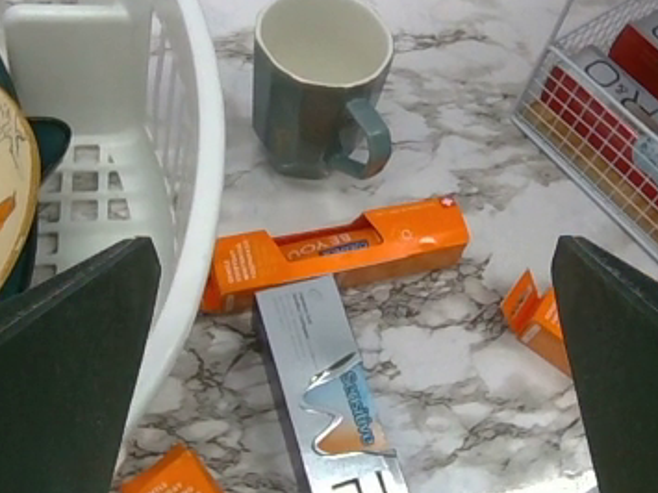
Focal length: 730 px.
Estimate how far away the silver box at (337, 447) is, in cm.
37.3
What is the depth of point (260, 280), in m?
0.416
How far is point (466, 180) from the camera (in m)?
0.532
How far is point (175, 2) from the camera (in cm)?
35.9
